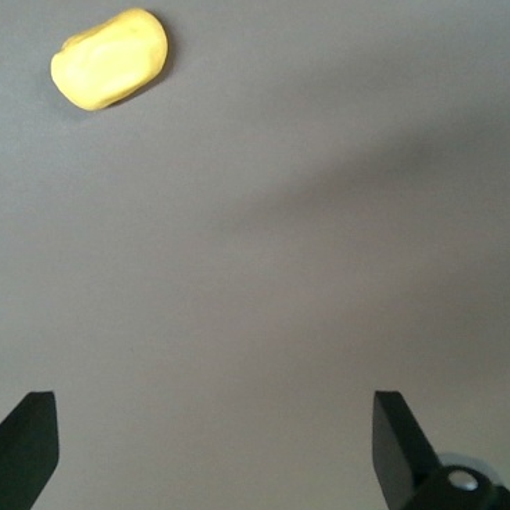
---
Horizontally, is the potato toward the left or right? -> left
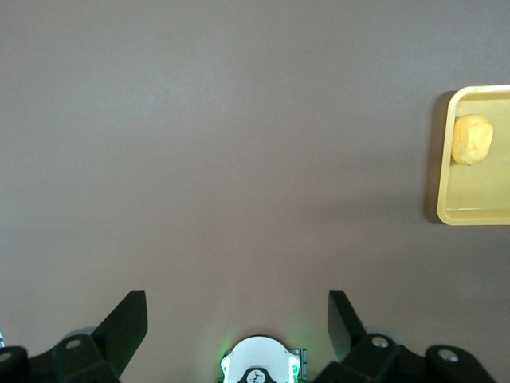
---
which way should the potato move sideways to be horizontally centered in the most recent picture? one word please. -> left
